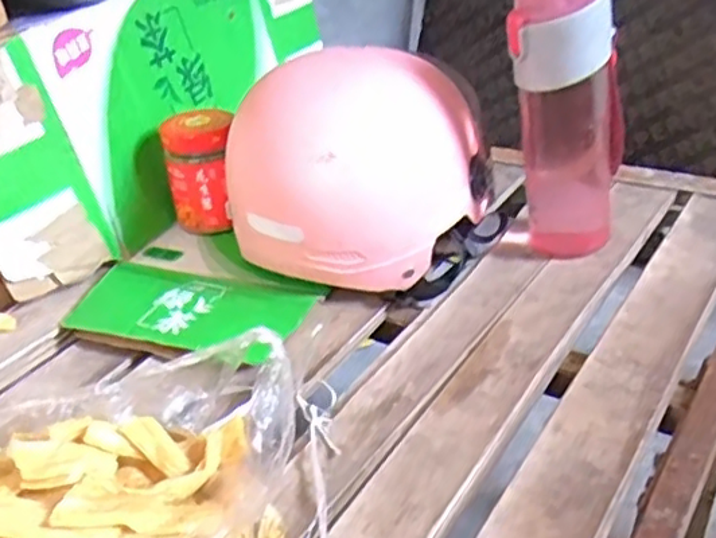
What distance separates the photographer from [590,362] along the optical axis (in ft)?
1.73

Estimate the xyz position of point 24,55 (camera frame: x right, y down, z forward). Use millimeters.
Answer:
(-269, -173, 611)

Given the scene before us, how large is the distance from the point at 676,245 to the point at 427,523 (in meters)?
0.35

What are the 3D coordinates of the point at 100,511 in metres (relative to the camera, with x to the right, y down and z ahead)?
(-0.117, 0.110, 0.343)

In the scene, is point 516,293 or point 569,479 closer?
point 569,479

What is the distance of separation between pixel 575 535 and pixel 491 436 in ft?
0.28

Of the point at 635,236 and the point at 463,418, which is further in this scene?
the point at 635,236

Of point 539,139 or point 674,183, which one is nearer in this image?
point 539,139

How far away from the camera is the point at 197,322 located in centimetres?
60.0

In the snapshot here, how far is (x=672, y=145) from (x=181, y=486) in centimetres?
119.3

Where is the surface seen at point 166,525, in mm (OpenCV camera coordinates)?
(-89, 119, 350)

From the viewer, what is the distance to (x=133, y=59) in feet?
2.38

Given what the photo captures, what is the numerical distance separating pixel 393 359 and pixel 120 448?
0.21 m

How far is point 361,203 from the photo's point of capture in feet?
1.91

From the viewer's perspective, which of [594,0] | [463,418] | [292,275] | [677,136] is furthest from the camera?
[677,136]

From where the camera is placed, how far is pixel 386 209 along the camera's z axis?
0.59 meters

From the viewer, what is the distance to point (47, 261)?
0.64 meters

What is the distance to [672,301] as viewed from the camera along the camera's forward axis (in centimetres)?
58.7

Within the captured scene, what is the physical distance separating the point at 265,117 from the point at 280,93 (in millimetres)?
22

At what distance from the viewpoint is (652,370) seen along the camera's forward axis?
0.52 m

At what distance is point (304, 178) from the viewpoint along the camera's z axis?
22.29 inches

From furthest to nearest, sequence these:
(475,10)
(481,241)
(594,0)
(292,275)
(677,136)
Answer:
1. (475,10)
2. (677,136)
3. (481,241)
4. (292,275)
5. (594,0)

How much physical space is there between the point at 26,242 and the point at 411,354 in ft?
1.09
